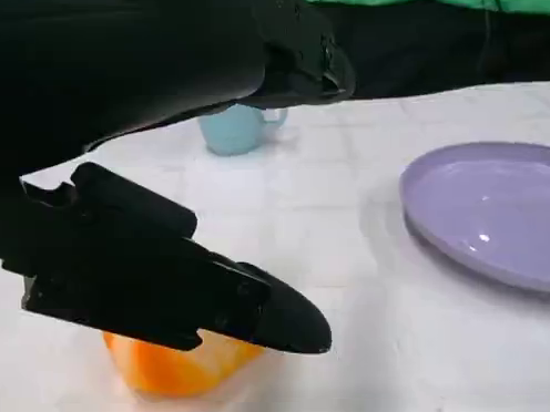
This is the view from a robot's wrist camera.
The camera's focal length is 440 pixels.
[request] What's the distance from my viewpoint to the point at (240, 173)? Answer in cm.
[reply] It's roughly 45.1 cm from the lens.
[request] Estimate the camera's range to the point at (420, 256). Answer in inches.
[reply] 12.9 in or so.
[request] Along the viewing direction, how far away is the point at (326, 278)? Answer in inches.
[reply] Somewhere near 12.4 in.
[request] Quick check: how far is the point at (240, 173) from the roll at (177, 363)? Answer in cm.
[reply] ~25.7 cm
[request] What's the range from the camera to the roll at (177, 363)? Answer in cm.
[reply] I'd say 22.2 cm.
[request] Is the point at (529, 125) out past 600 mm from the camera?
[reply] no
